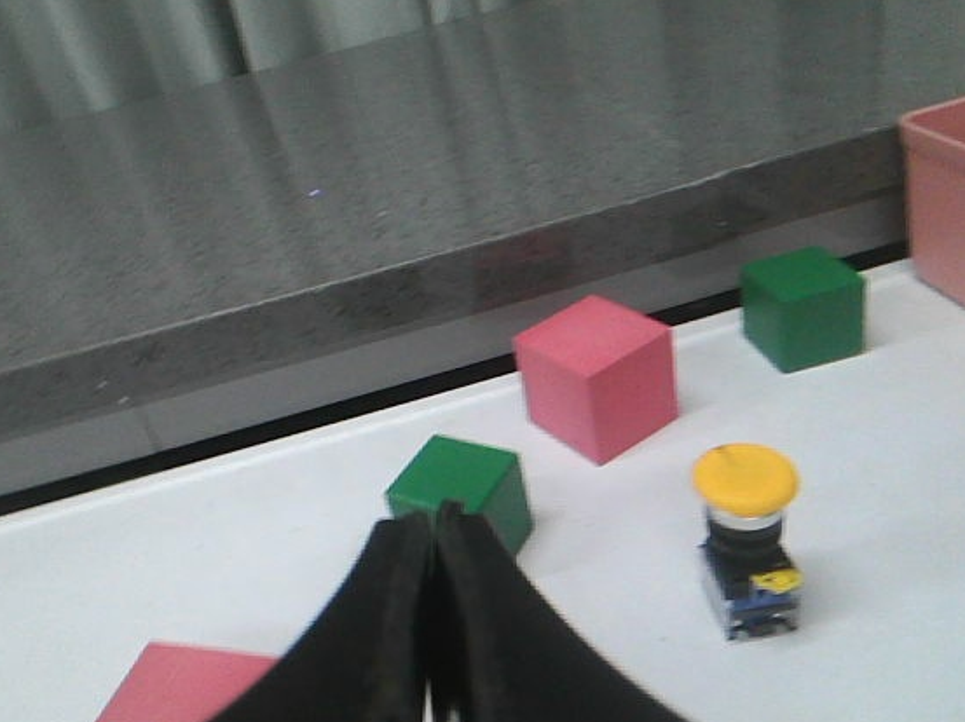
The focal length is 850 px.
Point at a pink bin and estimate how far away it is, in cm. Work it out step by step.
Location: (944, 135)
Edges: (943, 103), (943, 292)
Apparent size = 292 - 103 = 189 px
Physical size ≈ 10.8 cm
Depth = focal length × physical size / apparent size = 850 × 10.8 / 189 = 48.6 cm
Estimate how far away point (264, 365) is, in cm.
51.1
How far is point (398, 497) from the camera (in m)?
0.39
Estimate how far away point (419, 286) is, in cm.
49.7
